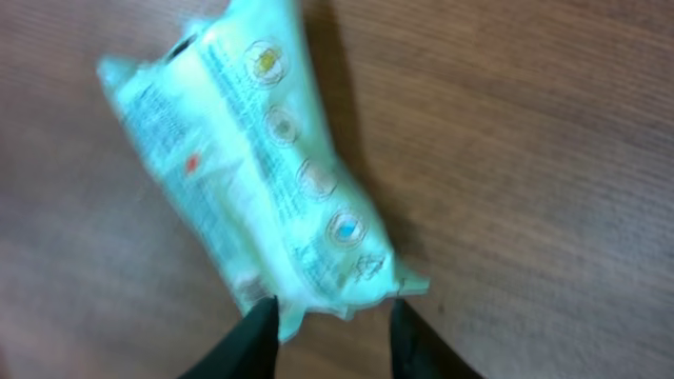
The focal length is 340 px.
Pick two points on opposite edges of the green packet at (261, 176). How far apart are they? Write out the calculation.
Physical size ~ 12.4 cm
Edge pixels: (189, 23), (325, 311)
Apparent size = sqrt((325 - 189)**2 + (311 - 23)**2) = 318 px
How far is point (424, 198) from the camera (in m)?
0.136
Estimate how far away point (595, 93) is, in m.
0.118
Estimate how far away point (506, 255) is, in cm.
13.6
